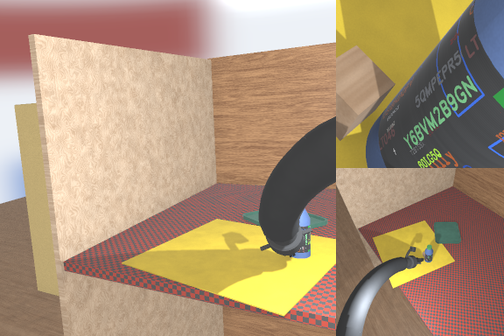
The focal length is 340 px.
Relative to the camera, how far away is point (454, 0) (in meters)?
0.235

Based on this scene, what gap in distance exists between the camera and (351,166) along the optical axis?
0.137 metres

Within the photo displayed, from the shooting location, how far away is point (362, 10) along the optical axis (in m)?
0.188

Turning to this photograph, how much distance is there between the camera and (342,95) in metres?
0.125

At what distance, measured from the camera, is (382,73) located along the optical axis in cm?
14.0

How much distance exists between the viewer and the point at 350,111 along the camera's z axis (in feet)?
0.412

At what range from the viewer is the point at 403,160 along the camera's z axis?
0.387 feet

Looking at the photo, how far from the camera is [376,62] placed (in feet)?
0.565

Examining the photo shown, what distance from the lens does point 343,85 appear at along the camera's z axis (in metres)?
0.127
